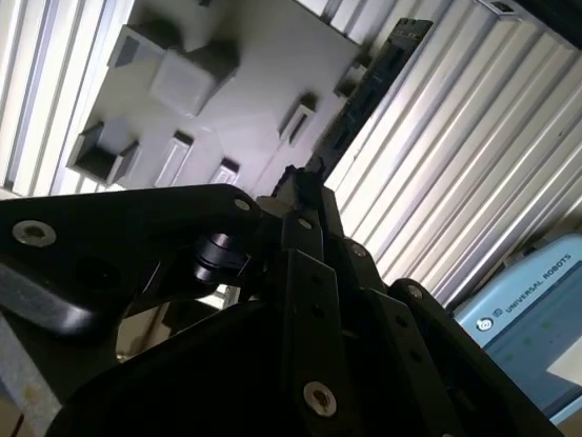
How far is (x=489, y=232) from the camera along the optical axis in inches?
16.44

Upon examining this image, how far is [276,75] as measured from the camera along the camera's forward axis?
0.34 meters

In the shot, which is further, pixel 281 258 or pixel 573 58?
pixel 573 58

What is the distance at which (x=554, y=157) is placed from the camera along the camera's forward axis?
382mm

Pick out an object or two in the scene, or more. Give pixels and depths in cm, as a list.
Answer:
- grey tray (243, 81): 34.6 cm

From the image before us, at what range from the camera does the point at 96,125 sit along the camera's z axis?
35.5 centimetres

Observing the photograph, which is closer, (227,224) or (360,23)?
(227,224)

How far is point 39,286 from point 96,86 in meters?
0.34

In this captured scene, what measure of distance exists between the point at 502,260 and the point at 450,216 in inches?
3.19

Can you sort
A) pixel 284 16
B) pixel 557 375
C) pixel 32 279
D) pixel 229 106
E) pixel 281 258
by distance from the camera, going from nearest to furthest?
pixel 32 279, pixel 281 258, pixel 284 16, pixel 229 106, pixel 557 375

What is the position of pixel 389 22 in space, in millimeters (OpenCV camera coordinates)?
(79, -157, 331)

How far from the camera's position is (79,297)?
65mm

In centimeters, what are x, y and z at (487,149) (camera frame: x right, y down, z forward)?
(18.0, -6.4, 37.8)

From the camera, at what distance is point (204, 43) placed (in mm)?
335

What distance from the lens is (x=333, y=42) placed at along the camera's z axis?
334mm

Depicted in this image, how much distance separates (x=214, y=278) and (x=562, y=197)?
41.1cm

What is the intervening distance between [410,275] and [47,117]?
0.38 m

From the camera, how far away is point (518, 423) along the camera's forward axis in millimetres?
79
